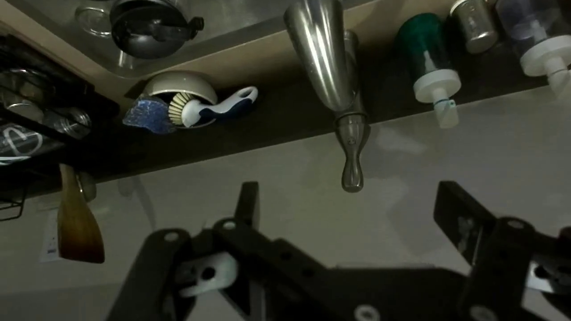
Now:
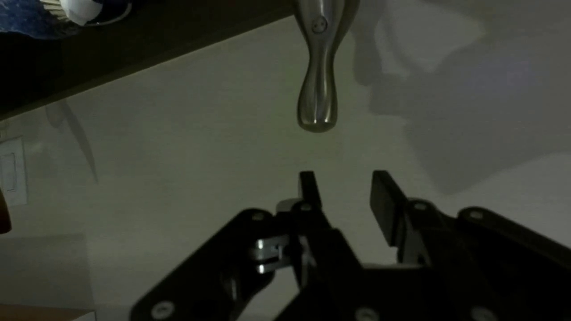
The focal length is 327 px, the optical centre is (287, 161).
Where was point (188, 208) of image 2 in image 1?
hidden
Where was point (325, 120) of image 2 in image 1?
[357, 185]
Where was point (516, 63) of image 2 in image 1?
[452, 171]
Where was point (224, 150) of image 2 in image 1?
[267, 216]
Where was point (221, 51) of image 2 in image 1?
[272, 151]
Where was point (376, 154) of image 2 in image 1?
[375, 220]
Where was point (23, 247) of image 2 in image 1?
[65, 296]
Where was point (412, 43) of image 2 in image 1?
[394, 156]
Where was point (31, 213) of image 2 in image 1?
[83, 265]
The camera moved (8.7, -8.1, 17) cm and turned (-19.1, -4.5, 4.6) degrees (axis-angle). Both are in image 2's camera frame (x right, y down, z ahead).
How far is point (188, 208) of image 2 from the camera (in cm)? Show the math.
Same point in image 1: hidden, so can't triangulate
Depth by eye ≈ 41.0 cm
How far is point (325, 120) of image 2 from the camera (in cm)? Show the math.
Same point in image 1: (357, 185)
Lens distortion: small
Corrected for the turn = (357, 185) rotated by (19.1, 4.5, -4.6) degrees = (385, 66)
Shift in x = 385 - 325 = 60 px
Pixels from centre = 385 - 287 = 98 px
Depth = (focal length × move right - pixels from centre × move ahead) / shift = (327 × 8.7 - 98 × 17) / 60 = (2844.9 - 1666) / 60 = 1178.9 / 60 = 19.6 cm
